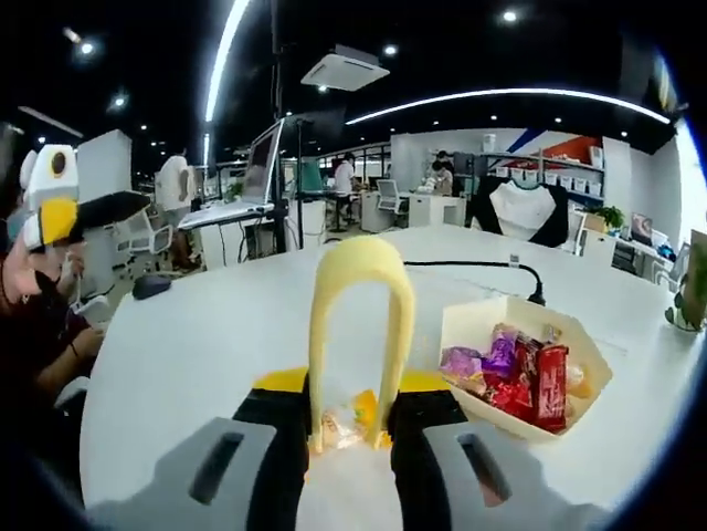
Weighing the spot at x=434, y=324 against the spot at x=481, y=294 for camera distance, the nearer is the spot at x=434, y=324.
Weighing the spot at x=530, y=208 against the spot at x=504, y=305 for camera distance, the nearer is the spot at x=504, y=305.
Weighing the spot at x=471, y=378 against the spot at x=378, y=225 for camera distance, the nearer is the spot at x=471, y=378.
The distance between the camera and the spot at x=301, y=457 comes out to 4.8cm.
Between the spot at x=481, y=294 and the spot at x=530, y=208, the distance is 74.4cm.
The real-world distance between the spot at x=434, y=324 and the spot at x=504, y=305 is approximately 10.3cm.
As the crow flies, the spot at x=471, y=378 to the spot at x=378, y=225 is 410.1cm.
